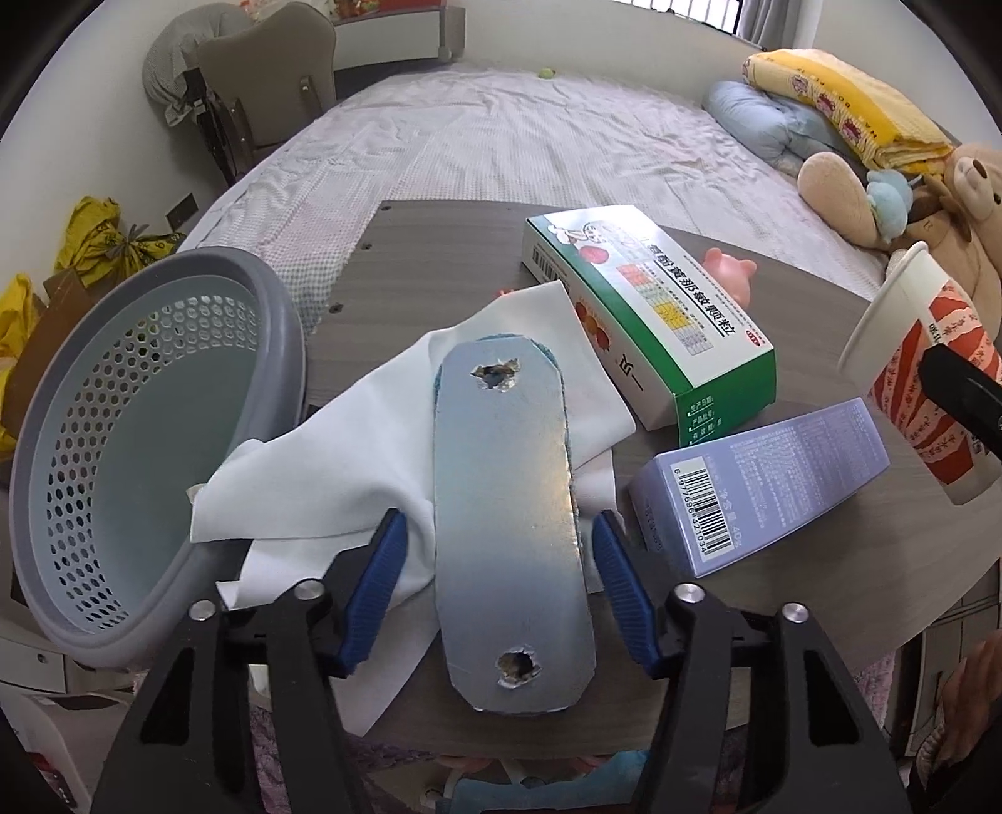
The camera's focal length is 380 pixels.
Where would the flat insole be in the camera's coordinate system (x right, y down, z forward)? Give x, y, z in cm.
(0.2, 2.6, 11.8)
